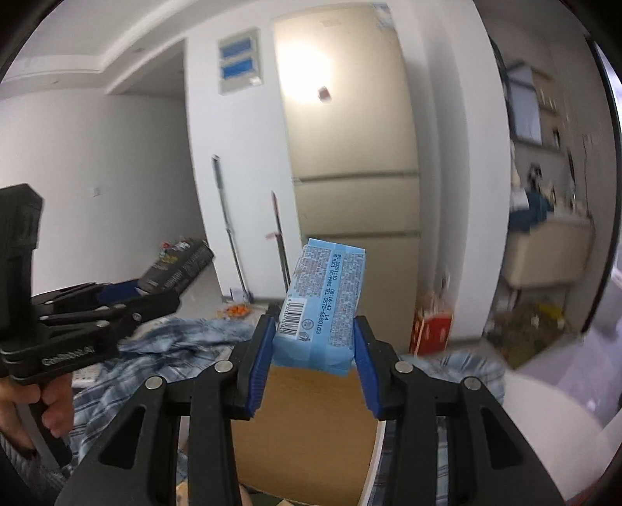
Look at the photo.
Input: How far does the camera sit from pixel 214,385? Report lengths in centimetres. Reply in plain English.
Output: In camera coordinates, pixel 214,385 has a depth of 6.4 centimetres.
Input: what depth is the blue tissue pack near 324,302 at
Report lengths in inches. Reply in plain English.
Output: The camera is separated from the blue tissue pack near 324,302 by 5.0 inches.
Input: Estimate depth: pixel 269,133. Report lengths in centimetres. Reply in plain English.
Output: The depth of pixel 269,133 is 139.5 centimetres.
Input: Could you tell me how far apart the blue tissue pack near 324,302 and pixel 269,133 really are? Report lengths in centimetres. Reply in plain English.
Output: The blue tissue pack near 324,302 and pixel 269,133 are 155.2 centimetres apart.
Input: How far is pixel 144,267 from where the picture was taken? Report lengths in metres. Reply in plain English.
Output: The camera sees pixel 144,267 at a depth of 2.431 metres.
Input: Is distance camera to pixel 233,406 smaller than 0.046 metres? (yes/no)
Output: no
